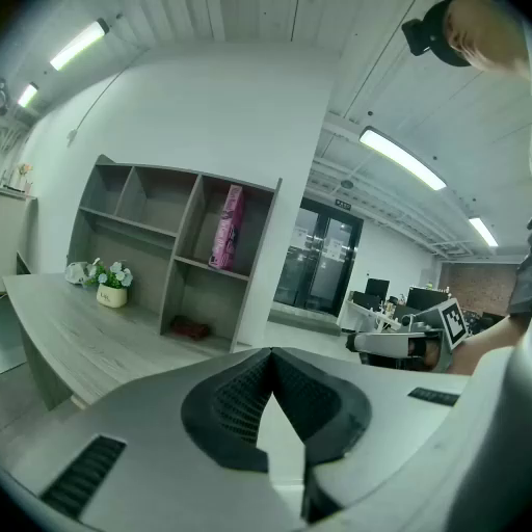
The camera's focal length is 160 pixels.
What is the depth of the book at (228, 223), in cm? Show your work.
Physical size ≈ 24.2 cm
Edge pixels: (219, 268), (236, 185)
Apparent size = √((236 - 219)² + (268 - 185)²) = 85 px
Distance from the camera = focal length × physical size / apparent size = 160 × 24.2 / 85 = 45.6 cm
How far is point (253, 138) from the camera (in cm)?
57.6
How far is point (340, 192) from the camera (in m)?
2.970
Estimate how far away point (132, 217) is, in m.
0.502
